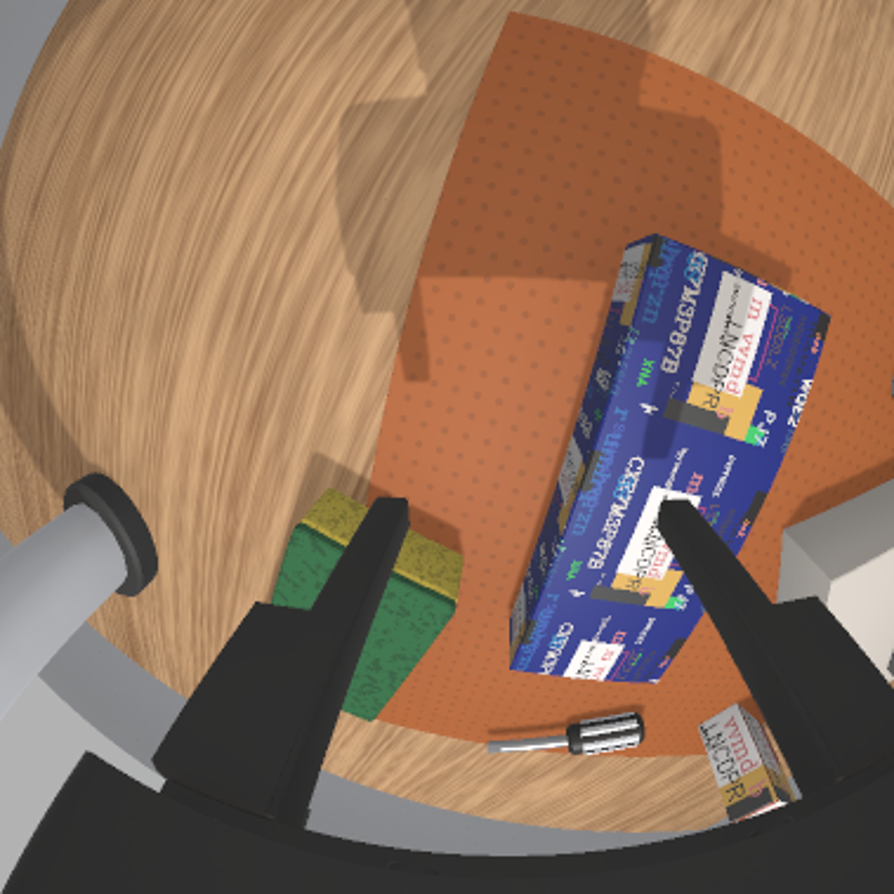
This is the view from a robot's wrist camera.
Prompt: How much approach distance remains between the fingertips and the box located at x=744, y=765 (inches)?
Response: 0.4 inches

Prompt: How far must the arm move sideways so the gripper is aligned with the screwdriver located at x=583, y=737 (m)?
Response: right by 0.044 metres

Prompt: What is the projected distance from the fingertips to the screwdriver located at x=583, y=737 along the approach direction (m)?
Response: 0.048 metres

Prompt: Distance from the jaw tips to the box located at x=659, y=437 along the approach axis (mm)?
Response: 26 millimetres

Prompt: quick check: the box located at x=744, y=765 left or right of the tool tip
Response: right

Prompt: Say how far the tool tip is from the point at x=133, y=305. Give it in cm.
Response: 22.9 centimetres

